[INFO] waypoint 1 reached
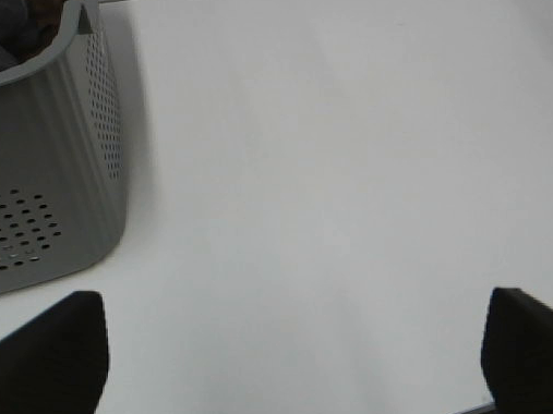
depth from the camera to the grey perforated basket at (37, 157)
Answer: 320 millimeters
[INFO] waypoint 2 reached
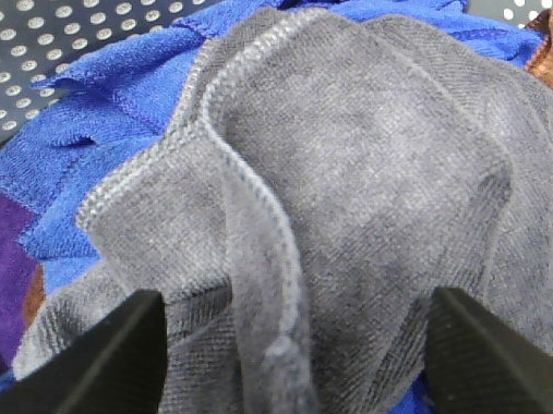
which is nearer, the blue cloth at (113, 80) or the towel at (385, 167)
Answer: The towel
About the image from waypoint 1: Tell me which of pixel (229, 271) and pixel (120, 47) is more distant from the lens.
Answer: Pixel (120, 47)
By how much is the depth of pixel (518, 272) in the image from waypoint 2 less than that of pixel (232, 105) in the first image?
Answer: 385 millimeters
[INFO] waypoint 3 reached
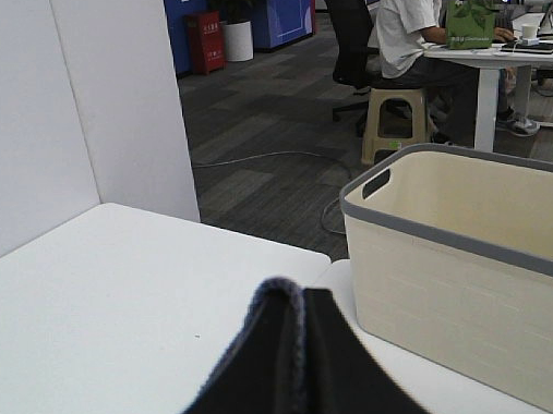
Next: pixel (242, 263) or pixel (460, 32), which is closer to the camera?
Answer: Pixel (242, 263)
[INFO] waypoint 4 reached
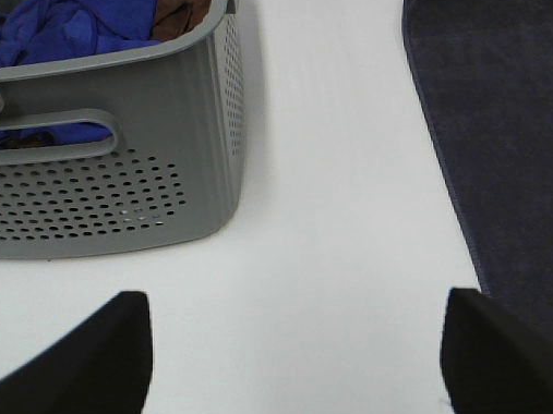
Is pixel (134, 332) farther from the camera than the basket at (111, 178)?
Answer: No
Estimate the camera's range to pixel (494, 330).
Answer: 96 millimeters
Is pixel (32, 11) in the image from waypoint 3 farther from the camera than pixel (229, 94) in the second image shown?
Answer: Yes
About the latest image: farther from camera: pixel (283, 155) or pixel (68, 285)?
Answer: Pixel (283, 155)
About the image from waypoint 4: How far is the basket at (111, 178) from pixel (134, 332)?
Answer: 263 millimeters
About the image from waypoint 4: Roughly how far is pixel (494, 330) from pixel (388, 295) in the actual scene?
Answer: 316 millimeters
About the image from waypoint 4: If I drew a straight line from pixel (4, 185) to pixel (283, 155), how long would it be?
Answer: 233 millimeters
